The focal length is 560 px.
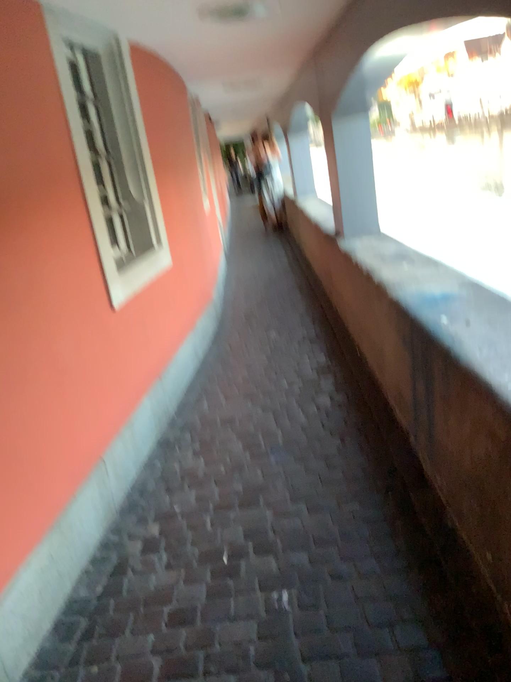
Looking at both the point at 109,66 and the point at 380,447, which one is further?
the point at 109,66

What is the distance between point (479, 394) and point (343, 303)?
7.66 feet

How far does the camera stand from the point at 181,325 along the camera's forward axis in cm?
373

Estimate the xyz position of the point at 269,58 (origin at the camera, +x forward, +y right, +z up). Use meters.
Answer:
(3.98, 0.10, 1.94)

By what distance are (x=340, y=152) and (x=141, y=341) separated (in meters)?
2.11

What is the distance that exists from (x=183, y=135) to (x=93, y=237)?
2.30 m

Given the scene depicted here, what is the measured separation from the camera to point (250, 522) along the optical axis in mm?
2150

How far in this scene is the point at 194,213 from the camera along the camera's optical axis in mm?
4406

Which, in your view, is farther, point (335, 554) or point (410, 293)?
point (410, 293)

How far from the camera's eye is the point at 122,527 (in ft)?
7.40

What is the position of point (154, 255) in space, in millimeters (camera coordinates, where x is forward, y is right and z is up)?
(3227, -571, 444)

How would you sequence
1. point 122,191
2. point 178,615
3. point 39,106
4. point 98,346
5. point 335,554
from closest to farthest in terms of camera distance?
point 178,615 → point 335,554 → point 39,106 → point 98,346 → point 122,191

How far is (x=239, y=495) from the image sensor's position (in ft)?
7.63

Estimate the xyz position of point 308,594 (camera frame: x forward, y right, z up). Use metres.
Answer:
(1.77, 0.17, -0.82)

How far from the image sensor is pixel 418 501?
2117 millimetres

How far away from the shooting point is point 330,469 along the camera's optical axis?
95.1 inches

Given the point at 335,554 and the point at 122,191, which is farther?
the point at 122,191

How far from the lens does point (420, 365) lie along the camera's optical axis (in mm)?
2125

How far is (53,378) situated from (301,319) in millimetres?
2727

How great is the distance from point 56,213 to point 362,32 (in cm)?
156

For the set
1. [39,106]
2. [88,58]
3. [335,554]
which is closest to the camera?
[335,554]

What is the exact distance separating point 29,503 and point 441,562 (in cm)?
132

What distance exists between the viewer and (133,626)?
69.3 inches
